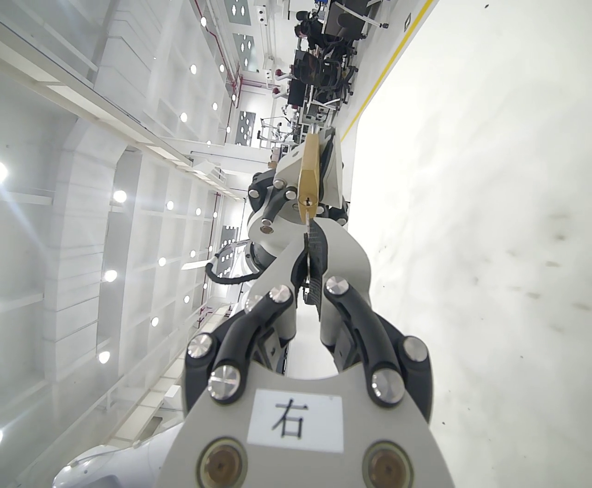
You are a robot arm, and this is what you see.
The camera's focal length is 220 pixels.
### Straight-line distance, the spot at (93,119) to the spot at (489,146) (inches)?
155.0

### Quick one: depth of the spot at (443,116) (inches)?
10.1

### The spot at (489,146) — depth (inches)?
7.5

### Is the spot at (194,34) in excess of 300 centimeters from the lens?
Yep

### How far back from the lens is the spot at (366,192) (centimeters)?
48.4

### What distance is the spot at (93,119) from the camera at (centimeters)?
257.7

